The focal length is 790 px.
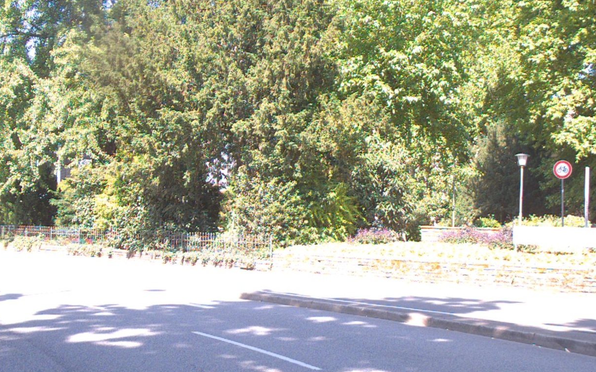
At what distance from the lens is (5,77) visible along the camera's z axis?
2992 centimetres

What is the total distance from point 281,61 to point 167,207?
6.58 metres

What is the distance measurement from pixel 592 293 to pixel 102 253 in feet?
57.2

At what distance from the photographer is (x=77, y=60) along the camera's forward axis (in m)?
28.4

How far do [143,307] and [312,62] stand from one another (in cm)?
1215

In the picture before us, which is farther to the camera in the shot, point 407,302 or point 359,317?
point 407,302

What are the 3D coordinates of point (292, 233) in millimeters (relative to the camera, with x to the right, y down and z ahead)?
(-187, 1358, 23813)

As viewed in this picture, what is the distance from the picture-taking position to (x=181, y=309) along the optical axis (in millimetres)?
13214

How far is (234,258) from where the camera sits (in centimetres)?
2308

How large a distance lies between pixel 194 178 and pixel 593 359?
1751 cm

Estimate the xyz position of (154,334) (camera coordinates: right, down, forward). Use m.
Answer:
(-1.87, 1.83, 10.16)

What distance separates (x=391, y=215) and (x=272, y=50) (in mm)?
7230

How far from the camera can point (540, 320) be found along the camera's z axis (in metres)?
11.5

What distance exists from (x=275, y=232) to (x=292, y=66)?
15.0 ft

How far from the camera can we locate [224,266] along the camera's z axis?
23490 mm

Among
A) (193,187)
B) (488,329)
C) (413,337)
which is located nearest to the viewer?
(413,337)

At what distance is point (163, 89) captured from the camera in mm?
23038

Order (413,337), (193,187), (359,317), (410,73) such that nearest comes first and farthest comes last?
(413,337)
(359,317)
(193,187)
(410,73)

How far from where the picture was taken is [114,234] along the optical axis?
27787mm

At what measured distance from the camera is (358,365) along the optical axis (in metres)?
8.21

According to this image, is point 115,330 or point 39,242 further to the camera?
point 39,242

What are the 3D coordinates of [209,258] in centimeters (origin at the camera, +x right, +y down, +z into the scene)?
(-270, 212, 2402)

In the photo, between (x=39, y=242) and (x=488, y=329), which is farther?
(x=39, y=242)
